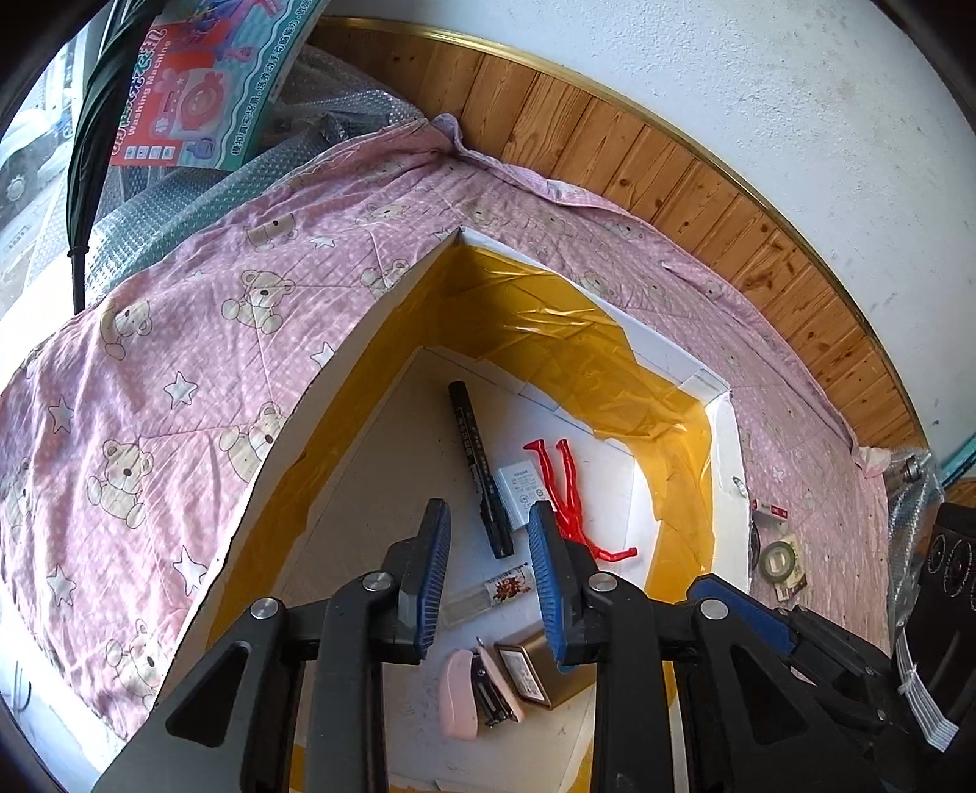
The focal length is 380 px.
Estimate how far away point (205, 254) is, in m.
0.270
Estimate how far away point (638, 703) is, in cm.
4.4
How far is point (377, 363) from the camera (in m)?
0.206
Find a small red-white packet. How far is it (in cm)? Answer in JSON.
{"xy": [771, 509], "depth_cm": 31.3}
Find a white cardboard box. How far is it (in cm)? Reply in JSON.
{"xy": [549, 329], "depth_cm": 25.1}
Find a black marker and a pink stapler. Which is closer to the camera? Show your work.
Black marker: pixel (473, 451), depth ~ 26.2 cm
Pink stapler: pixel (463, 693), depth ~ 16.5 cm
Depths: 16.5 < 26.2
Closer to the camera: pink stapler
